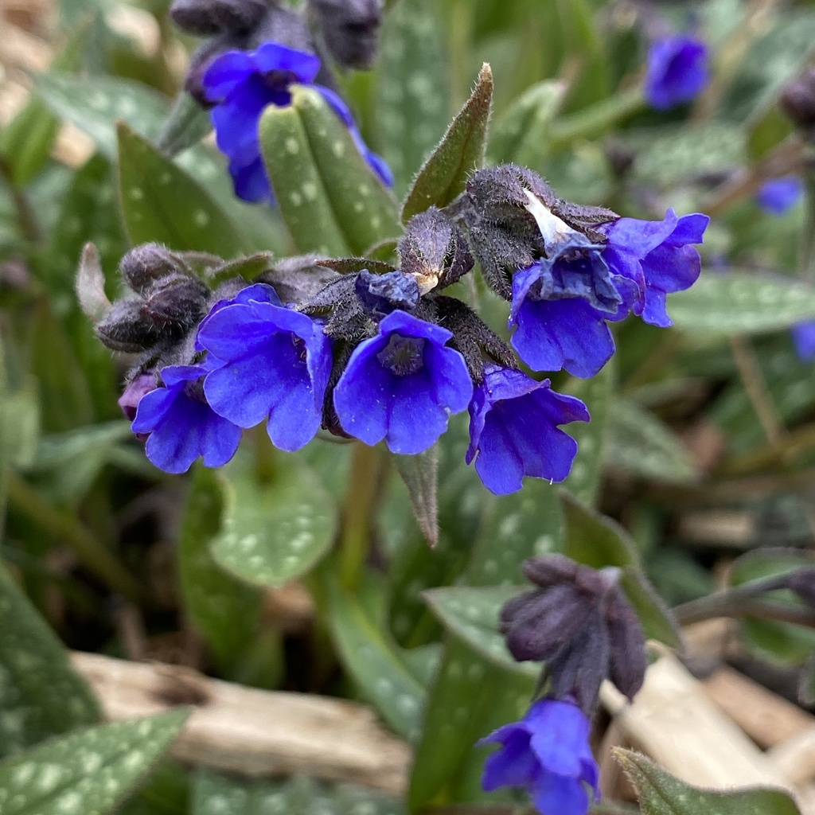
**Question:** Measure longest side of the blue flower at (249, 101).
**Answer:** 0.026 m

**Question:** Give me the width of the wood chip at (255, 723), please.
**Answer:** 0.012 m

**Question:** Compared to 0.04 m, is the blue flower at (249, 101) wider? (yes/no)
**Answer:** no

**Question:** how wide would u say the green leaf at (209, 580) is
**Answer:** 0.012 m

